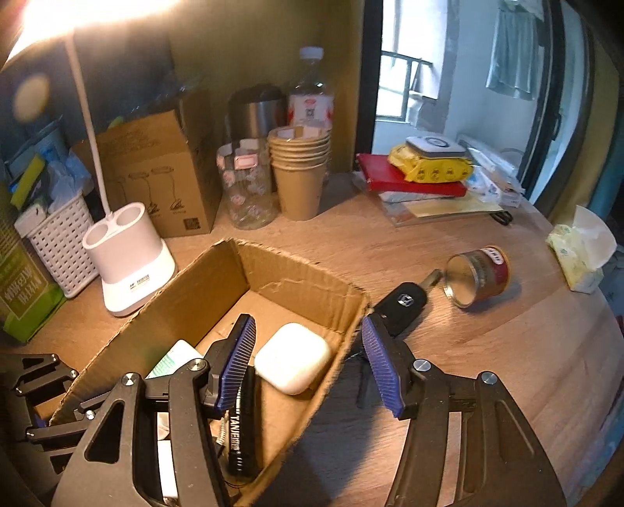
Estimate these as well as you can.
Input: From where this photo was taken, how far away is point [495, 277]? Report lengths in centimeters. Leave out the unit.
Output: 18.3
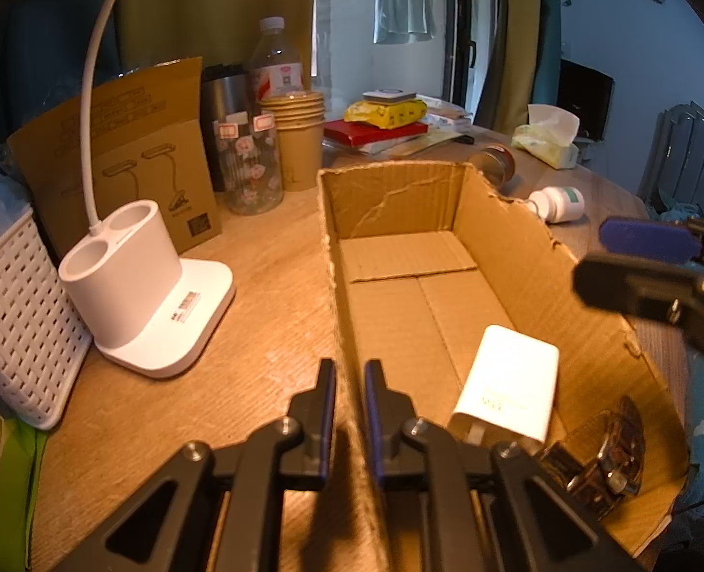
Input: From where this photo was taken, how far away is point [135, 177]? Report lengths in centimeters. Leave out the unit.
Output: 18.2
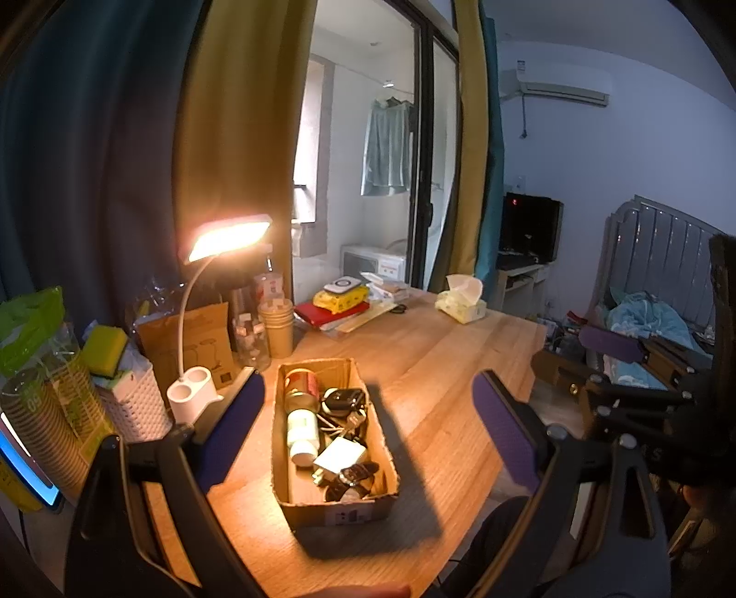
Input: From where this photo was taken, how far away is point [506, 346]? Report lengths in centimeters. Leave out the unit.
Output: 62.3
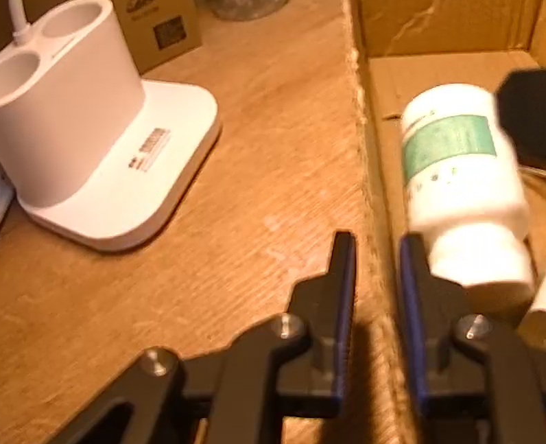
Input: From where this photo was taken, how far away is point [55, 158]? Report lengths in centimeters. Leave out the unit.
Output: 17.2
